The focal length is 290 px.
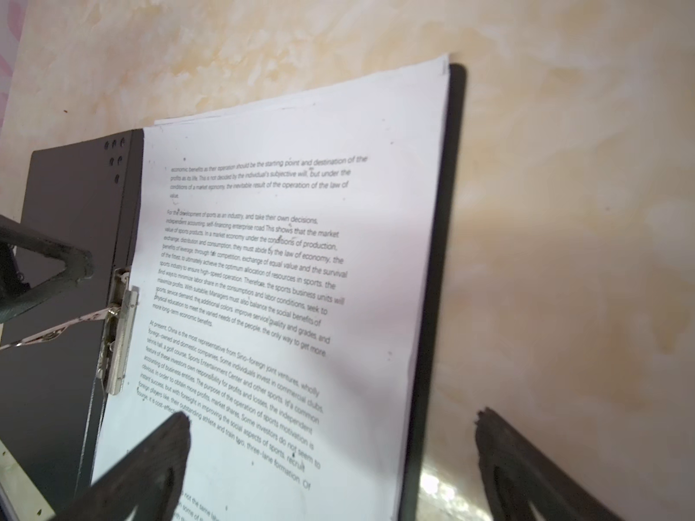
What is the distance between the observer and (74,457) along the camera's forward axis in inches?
8.78

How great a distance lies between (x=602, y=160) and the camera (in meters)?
0.101

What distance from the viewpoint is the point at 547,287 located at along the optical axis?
0.104 metres

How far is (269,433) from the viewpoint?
5.63 inches

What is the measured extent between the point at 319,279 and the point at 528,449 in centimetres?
9.4

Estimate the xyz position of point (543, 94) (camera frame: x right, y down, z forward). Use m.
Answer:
(0.071, -0.057, 0.111)

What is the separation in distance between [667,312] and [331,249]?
0.373 ft

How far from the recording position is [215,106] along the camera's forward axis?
0.633 ft

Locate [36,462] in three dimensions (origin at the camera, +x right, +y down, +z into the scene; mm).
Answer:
(-287, 174, 250)

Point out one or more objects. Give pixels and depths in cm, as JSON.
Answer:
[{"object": "files", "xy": [286, 270], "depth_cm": 14.8}]

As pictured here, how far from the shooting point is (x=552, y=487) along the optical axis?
6.6 centimetres

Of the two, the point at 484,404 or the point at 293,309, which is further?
the point at 293,309

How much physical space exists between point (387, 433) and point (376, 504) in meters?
0.026

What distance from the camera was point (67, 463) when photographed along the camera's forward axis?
226 millimetres

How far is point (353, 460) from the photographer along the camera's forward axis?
0.123 m

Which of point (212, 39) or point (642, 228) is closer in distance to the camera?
point (642, 228)

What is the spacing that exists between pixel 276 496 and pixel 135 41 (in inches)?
13.80

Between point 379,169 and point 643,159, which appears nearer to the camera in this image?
point 643,159
